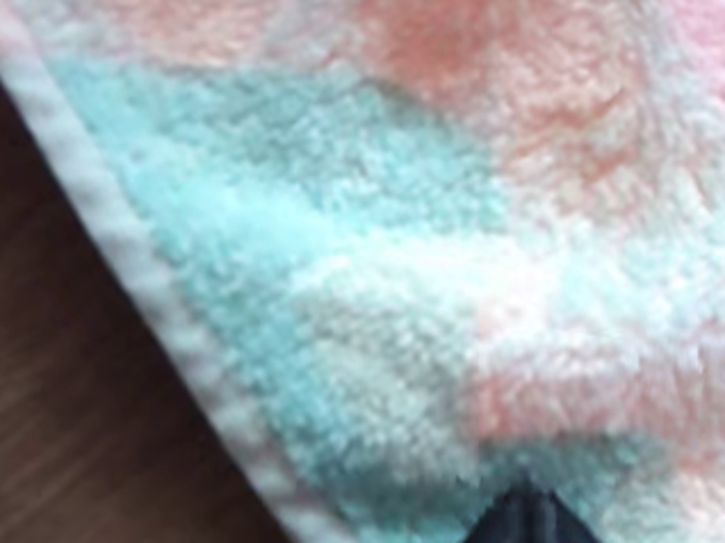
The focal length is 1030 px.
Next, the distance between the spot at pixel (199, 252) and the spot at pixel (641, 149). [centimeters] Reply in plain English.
Close to 6.0 cm.
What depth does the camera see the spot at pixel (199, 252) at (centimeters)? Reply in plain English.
I'd say 12.7 cm.
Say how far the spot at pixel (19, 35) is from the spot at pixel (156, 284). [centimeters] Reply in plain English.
Roughly 3.5 cm.
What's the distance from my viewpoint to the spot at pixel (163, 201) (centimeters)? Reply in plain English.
I'd say 12.9 cm.
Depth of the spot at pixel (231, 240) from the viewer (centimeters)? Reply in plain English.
12.8 cm or so.
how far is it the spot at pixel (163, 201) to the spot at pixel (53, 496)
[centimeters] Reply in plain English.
I'd say 3.8 cm.
